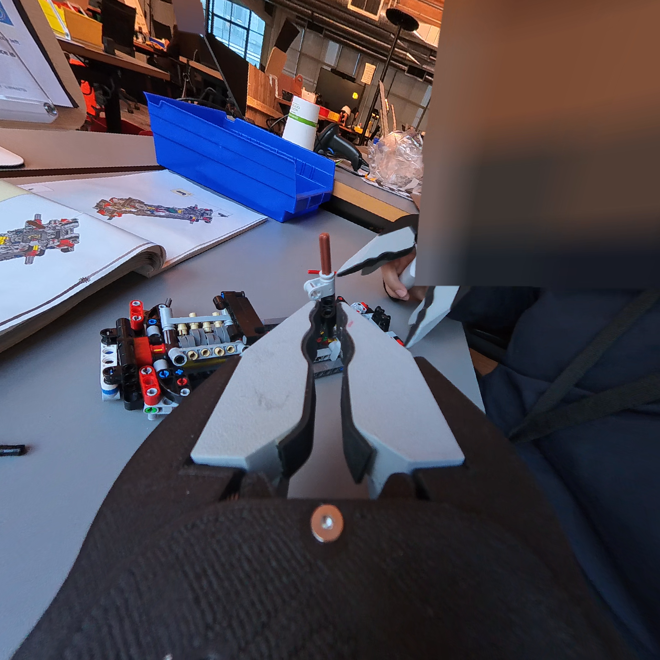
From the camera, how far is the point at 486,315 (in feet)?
1.42

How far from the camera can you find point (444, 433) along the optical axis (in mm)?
70

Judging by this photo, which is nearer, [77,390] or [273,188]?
[77,390]

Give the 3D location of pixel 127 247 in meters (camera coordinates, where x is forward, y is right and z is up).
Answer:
(0.236, -0.173, 0.071)

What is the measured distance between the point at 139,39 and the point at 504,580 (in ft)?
20.15

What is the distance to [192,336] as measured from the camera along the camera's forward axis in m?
0.18

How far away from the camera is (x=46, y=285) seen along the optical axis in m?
0.19

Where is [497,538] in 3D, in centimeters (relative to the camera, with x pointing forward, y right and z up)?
(4.9, 3.0, -3.7)

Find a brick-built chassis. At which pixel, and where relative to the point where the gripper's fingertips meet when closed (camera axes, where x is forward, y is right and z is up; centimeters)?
[167,351], offset (2.3, -10.2, -2.9)

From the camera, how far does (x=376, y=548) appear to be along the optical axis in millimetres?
47

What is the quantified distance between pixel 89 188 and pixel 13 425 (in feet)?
1.08

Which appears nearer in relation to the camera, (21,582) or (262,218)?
(21,582)

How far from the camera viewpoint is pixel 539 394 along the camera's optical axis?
26.6 cm

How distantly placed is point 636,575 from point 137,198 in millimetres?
583

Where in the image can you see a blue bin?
(235, 157)

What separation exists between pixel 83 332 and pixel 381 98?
312.8cm

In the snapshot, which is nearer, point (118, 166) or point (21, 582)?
point (21, 582)

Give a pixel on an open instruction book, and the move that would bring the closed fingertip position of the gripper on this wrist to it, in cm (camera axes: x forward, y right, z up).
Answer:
(135, 221), offset (16.8, -22.4, 11.1)

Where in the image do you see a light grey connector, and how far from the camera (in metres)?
(319,286), 0.135 metres

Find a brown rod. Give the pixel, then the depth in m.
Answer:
(324, 250), 0.125 m

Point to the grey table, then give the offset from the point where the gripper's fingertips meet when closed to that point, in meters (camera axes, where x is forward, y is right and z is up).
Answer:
(53, 428), offset (-0.006, -0.146, -0.067)

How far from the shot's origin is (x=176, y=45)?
3.08 metres

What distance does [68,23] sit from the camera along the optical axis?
1.39 m
